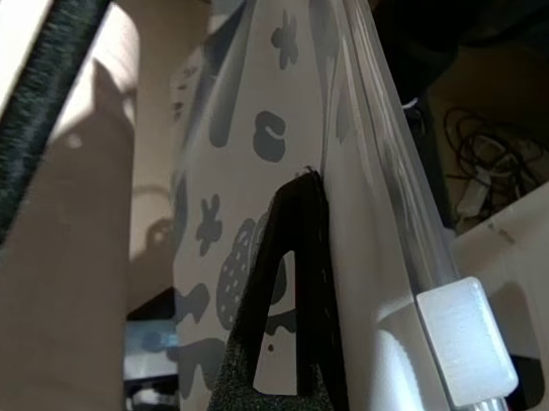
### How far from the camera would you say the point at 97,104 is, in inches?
Roughly 12.8in.

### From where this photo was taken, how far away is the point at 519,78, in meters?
Roughly 1.979m.

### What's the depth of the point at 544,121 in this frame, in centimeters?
Roughly 209.8cm.

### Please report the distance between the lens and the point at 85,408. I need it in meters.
Roughly 0.252m.

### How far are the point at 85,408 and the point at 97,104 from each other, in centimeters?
Roughly 14.8cm.

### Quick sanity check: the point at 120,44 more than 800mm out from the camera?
No.

